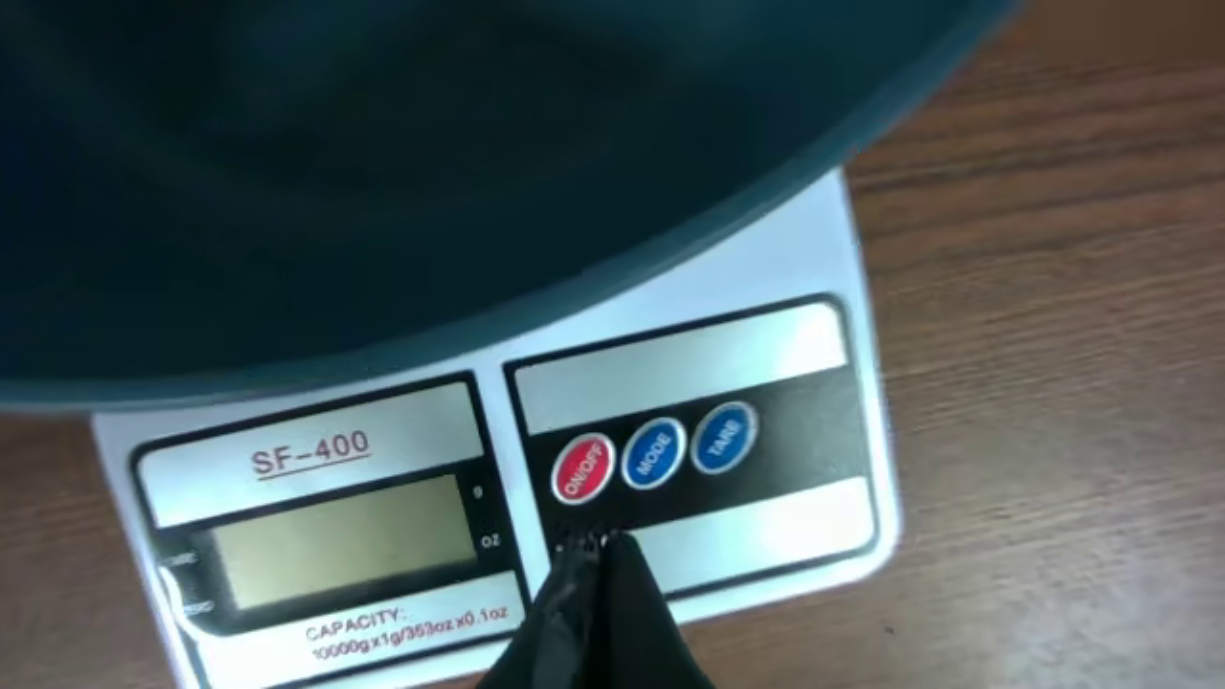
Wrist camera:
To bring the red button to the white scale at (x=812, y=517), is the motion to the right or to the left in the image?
right
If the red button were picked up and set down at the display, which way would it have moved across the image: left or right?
left
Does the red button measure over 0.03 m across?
no
